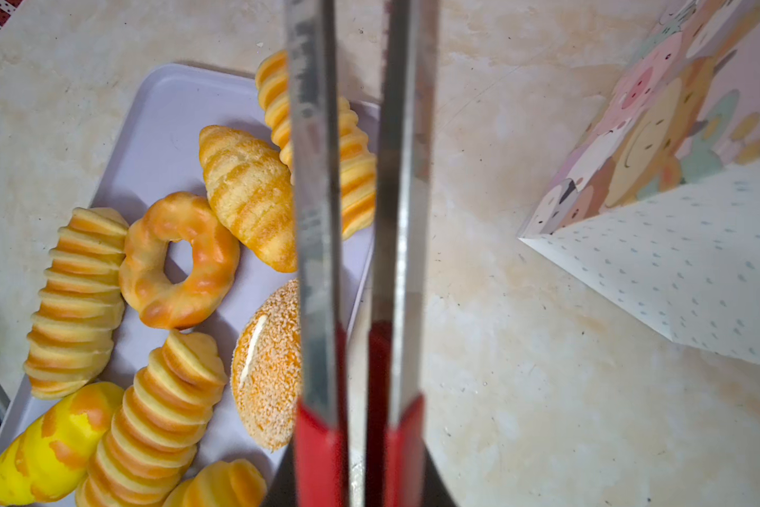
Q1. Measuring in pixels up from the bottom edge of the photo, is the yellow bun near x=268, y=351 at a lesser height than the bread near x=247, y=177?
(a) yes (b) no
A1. (a) yes

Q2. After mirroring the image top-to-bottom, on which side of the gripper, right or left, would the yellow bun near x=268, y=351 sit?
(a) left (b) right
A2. (a) left

